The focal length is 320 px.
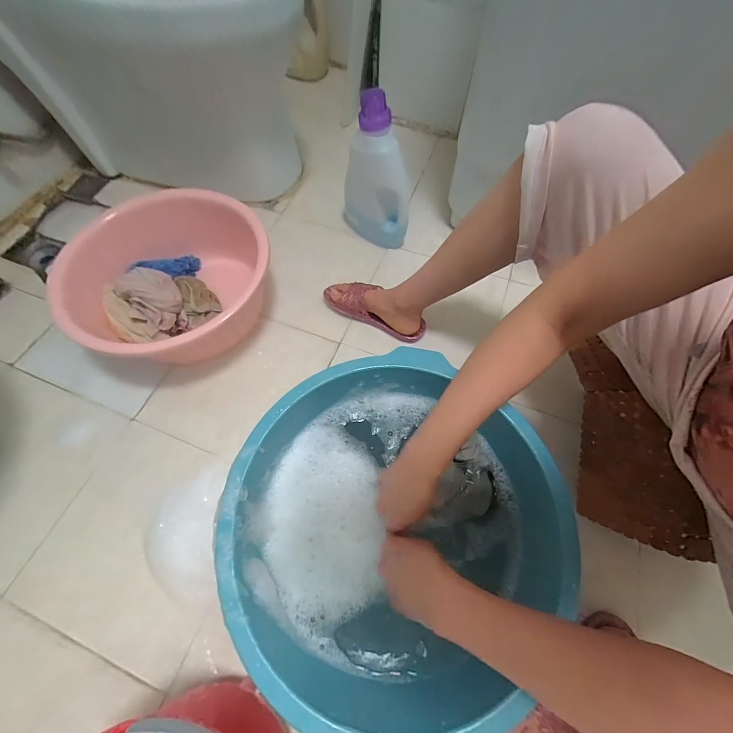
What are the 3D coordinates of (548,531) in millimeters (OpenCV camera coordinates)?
(235, 213, 416)

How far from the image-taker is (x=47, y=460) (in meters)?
0.568

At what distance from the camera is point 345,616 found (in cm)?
39.1

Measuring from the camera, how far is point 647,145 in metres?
0.293

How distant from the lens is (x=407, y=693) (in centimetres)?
34.9

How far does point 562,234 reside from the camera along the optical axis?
375mm

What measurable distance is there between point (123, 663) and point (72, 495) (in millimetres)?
272

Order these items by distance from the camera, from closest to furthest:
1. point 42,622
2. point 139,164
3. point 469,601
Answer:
1. point 469,601
2. point 42,622
3. point 139,164

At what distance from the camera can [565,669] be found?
0.222 metres

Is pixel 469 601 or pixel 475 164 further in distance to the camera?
pixel 475 164

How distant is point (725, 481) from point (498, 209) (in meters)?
0.372

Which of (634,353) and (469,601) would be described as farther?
(634,353)

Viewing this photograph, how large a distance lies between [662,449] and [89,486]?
89.0 centimetres

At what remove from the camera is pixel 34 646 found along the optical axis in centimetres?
46.0

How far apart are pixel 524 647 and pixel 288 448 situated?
1.099 ft

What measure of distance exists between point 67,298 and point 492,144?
0.792 metres

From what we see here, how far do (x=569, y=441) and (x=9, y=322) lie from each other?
114.9 cm

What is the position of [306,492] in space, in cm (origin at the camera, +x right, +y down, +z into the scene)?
(-8.2, 17.2, 44.1)

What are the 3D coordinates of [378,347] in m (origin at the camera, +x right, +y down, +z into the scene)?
(0.025, -0.041, 0.689)

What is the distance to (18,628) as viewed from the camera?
1.540 ft

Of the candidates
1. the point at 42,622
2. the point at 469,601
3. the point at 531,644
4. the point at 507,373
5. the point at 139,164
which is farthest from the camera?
the point at 139,164

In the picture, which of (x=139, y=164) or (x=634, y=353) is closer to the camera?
(x=634, y=353)

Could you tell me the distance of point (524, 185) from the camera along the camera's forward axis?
363 millimetres
